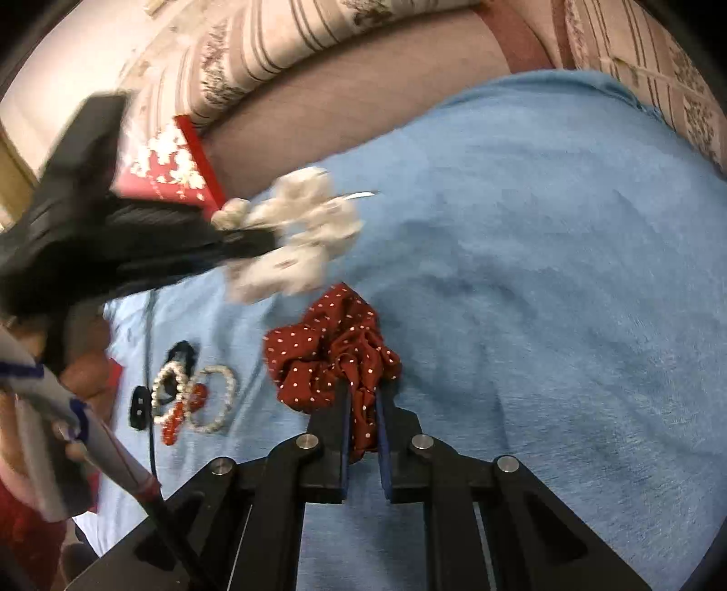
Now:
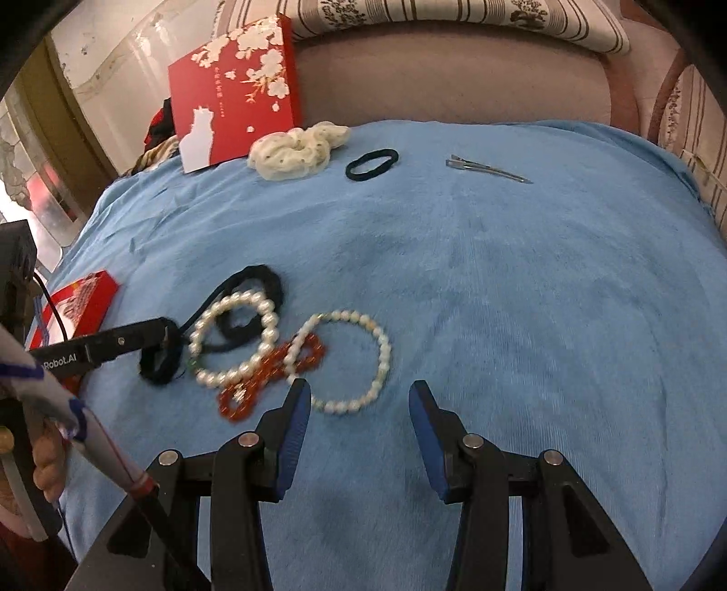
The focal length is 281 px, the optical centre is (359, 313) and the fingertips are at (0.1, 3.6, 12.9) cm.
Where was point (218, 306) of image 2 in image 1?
[162, 374]
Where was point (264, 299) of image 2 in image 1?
[178, 365]
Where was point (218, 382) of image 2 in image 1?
[162, 422]
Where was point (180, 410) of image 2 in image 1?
[149, 443]
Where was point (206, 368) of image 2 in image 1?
[158, 415]
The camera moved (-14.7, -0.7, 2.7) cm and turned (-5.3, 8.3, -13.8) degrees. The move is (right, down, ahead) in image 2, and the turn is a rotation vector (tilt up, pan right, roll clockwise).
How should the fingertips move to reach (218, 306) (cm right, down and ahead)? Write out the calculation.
Match in image 1: (162, 374)
Lens distortion: too large to triangulate
Depth: about 17.7 cm
Right of the camera: about -9.7 cm
Down from the camera: about -0.5 cm
From the fingertips = (right, down, depth) - fingertips = (-9.7, -0.5, 17.7) - (0.1, 3.6, 12.9) = (-9.8, -4.1, 4.8) cm
Between the fingers? no
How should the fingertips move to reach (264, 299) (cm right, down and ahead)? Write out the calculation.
Match in image 1: (178, 365)
Lens distortion: too large to triangulate
Depth: about 17.3 cm
Right of the camera: about -6.1 cm
Down from the camera: about -0.9 cm
From the fingertips = (right, down, depth) - fingertips = (-6.1, -0.9, 17.3) - (0.1, 3.6, 12.9) = (-6.2, -4.5, 4.4) cm
Between the fingers? no
